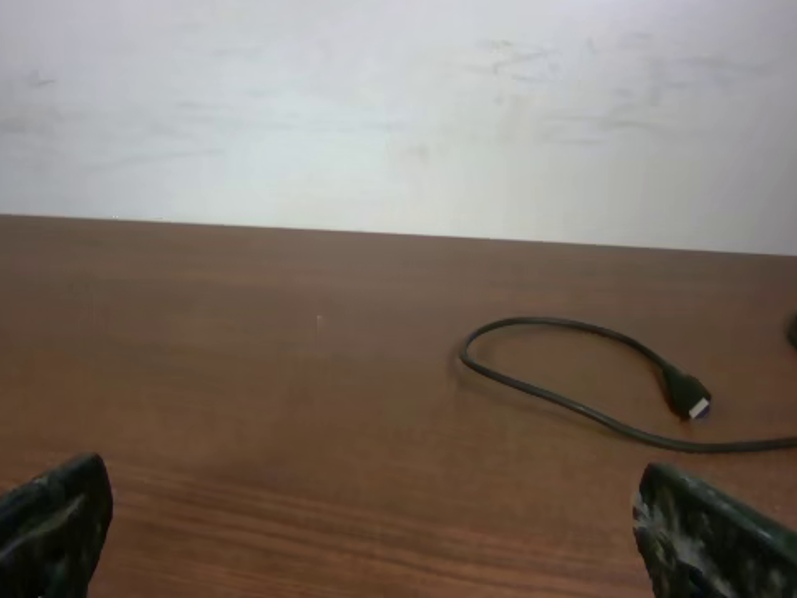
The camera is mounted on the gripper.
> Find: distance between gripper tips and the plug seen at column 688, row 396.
Close to 0.337 meters.
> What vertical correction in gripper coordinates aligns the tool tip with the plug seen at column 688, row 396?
Move the gripper 0.138 meters down.
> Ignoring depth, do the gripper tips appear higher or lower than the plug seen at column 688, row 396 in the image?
In the image, the gripper tips appear lower than the plug seen at column 688, row 396.
